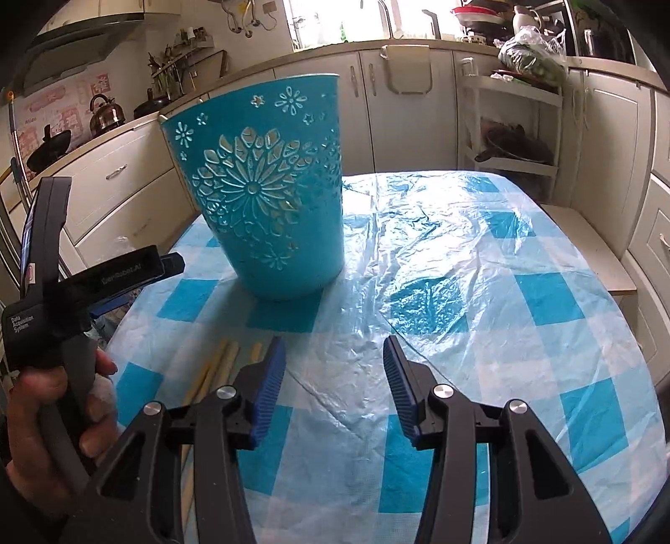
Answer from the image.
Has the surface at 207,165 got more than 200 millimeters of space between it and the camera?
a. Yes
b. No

b.

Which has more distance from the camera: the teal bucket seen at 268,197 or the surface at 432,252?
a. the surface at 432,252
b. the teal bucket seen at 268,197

a.

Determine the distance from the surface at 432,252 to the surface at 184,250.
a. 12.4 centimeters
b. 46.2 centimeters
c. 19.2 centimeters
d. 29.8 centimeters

d.

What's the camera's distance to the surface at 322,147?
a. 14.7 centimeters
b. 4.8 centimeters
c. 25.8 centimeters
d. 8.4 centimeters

a.

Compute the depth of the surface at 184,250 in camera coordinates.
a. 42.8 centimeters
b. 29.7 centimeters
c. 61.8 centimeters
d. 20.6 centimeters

b.

